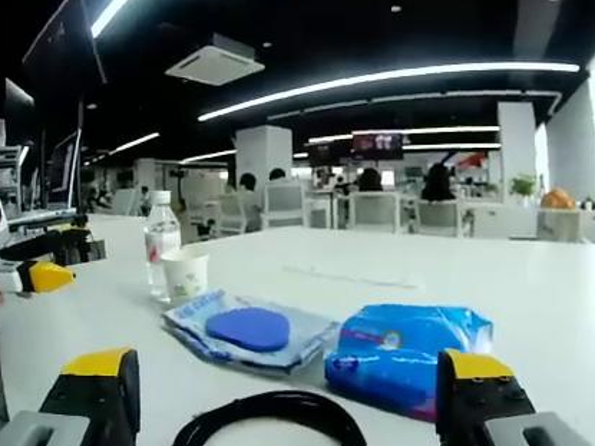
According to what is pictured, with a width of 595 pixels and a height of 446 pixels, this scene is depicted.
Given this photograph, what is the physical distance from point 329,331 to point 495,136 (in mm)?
5548

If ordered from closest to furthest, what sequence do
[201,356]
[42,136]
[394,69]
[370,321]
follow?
[370,321] < [201,356] < [42,136] < [394,69]

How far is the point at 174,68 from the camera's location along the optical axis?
3.197 meters

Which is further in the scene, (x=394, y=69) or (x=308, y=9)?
(x=394, y=69)

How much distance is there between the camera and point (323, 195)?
3.919 metres

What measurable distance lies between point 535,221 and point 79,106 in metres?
3.602

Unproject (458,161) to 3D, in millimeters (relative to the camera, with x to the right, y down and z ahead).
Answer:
(2757, -1041, 4633)

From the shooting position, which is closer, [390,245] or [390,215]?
[390,245]

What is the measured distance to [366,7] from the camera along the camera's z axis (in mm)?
2465

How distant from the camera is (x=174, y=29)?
263.2 centimetres

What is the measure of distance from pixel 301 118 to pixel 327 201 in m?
2.190

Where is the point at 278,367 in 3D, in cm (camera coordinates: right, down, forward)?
(-1.6, 13.2, 25.5)

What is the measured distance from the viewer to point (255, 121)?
17.300 ft

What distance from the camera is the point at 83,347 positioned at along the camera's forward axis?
0.891 ft

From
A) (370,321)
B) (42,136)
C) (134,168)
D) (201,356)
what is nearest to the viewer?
(370,321)

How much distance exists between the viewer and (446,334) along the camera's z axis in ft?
0.695

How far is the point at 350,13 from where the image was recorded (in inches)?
102.07

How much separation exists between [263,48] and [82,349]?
381.3cm

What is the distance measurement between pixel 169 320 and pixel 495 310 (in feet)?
1.473

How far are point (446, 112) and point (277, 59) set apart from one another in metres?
3.085

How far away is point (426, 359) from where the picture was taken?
20.7cm

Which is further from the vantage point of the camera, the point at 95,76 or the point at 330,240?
the point at 330,240

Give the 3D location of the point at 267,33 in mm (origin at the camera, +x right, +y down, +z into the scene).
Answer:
(-319, -2157, 2982)
